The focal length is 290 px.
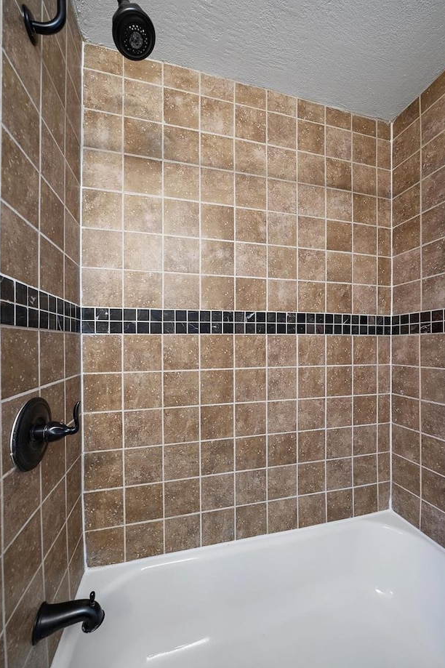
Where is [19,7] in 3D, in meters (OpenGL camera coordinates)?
(-0.47, 0.75, -0.68)

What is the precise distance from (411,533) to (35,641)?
152 cm

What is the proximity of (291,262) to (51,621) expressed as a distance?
4.86 ft

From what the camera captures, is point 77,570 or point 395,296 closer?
point 77,570

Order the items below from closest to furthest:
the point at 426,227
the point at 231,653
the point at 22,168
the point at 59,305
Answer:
1. the point at 22,168
2. the point at 59,305
3. the point at 231,653
4. the point at 426,227

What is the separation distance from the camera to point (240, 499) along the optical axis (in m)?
1.32

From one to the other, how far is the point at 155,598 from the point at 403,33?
242 centimetres

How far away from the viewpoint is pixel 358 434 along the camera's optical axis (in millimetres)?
1485

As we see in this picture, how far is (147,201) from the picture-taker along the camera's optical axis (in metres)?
1.22

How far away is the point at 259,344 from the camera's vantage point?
1343 millimetres

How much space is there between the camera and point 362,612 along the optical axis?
51.1 inches

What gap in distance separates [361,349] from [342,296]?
0.96 ft

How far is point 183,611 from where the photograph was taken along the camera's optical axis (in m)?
1.20

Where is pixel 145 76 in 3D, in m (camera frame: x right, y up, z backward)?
(-0.32, 1.06, -1.22)

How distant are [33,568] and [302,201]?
165cm

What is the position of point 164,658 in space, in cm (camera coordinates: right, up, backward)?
(-22, -126, -111)

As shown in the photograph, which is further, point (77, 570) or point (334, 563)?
point (334, 563)

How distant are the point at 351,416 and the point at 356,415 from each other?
0.03 m

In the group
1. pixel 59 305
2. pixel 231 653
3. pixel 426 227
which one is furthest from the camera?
pixel 426 227

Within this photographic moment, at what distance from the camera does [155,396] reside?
1.22 m

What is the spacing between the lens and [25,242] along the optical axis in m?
0.71

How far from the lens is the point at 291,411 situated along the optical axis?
4.53 feet
